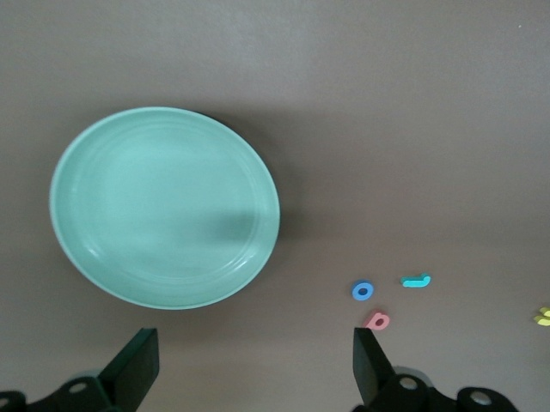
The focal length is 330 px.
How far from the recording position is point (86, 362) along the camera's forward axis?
37.9 centimetres

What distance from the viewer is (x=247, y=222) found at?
1.085 feet

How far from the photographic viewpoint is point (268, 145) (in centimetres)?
31.1

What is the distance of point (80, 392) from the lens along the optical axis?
10.0cm

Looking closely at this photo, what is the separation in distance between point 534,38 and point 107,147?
0.40 metres

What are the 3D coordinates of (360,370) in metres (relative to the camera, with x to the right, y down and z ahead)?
(0.035, 0.067, 0.138)

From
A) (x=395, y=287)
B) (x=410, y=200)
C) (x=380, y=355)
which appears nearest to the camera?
(x=380, y=355)

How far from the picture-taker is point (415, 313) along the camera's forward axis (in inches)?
16.28

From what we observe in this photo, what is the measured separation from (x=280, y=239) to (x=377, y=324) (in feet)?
0.57

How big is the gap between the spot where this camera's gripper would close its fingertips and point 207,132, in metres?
0.19

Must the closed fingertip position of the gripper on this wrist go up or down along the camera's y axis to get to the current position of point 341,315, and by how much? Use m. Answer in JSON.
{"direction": "down", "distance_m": 0.065}

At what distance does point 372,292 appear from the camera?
39.2 centimetres

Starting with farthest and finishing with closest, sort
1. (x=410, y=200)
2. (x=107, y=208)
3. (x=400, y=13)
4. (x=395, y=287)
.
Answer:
(x=395, y=287) > (x=410, y=200) > (x=107, y=208) > (x=400, y=13)

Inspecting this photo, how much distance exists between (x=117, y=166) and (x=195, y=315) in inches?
7.22

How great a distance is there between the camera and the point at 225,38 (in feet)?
0.89

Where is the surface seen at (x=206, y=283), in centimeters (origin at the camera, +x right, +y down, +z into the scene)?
(-7.3, 7.7, 34.4)

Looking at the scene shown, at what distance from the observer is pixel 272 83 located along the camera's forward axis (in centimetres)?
29.1

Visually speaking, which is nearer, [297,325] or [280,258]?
[280,258]

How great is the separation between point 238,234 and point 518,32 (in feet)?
1.05

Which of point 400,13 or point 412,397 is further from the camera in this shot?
point 400,13

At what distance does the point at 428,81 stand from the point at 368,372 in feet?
0.91

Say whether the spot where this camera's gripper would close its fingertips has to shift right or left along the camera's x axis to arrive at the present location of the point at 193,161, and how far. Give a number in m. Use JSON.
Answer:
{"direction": "left", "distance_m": 0.066}

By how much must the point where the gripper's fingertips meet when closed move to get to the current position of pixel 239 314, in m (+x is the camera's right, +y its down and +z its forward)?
(-0.034, 0.058, 0.217)

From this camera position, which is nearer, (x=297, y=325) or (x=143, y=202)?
(x=143, y=202)

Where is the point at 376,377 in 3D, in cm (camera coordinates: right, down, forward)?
(3.4, 5.8, 11.4)

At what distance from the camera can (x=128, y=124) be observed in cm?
27.4

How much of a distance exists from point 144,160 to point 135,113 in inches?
1.87
